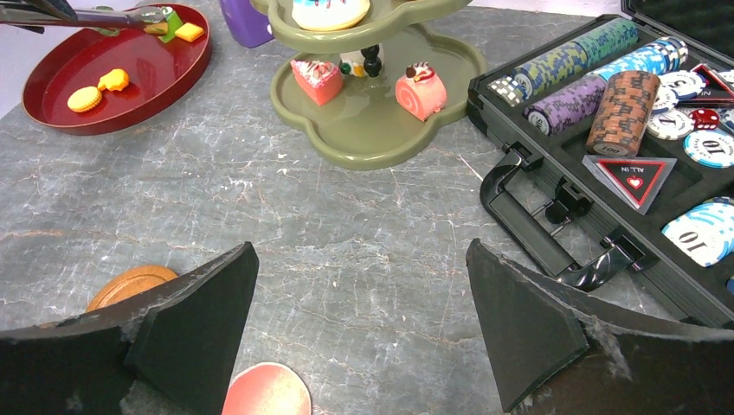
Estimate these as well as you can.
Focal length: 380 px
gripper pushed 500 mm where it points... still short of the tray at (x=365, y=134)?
nope
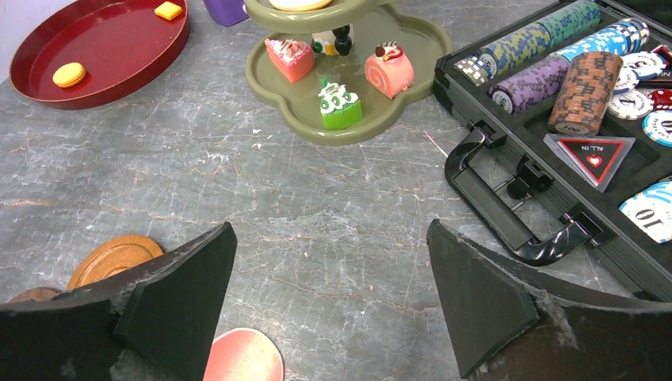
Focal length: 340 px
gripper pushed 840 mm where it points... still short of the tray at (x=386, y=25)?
nope
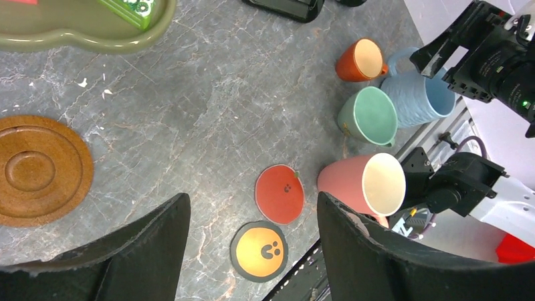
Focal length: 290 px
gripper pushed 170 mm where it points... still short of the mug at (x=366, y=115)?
yep
